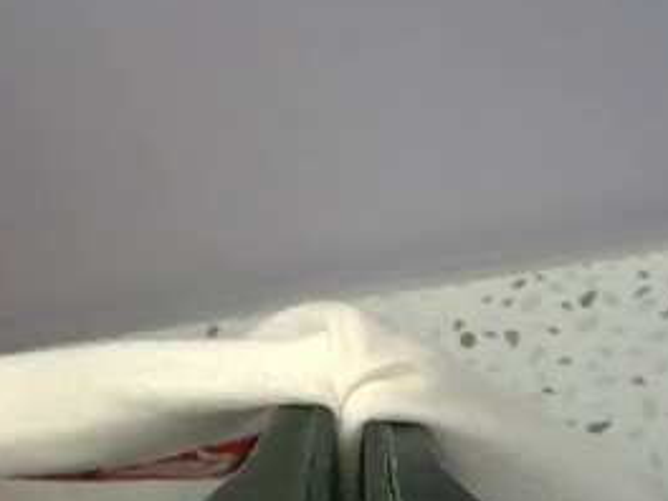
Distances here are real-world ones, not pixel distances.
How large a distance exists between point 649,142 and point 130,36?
438 millimetres

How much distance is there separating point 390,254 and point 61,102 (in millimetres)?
333

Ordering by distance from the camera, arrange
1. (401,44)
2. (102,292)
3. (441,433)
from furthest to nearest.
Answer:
(102,292) → (401,44) → (441,433)

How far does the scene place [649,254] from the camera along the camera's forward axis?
0.876 metres

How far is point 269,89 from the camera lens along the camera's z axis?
0.842 metres

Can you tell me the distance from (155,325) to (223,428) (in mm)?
941

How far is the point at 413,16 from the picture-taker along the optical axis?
77.4cm

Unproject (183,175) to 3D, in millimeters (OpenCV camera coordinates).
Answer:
(-139, -68, 927)

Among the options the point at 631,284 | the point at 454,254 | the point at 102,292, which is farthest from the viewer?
the point at 102,292

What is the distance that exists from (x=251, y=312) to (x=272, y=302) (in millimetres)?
23

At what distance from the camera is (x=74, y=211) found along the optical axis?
38.49 inches

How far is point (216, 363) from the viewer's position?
0.150 meters

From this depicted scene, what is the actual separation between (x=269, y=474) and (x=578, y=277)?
0.818 metres

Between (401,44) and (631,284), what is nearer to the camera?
(401,44)

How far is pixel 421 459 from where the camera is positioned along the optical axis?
0.353ft

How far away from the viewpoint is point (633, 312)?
839mm

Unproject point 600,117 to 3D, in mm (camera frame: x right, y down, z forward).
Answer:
(220, -109, 817)

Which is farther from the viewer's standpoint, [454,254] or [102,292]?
[102,292]

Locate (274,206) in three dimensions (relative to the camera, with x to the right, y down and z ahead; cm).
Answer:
(-5.5, -4.1, 94.0)

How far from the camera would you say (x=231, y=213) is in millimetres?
953

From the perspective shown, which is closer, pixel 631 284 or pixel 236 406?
pixel 236 406

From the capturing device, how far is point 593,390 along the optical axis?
2.625ft

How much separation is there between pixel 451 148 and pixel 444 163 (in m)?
0.020
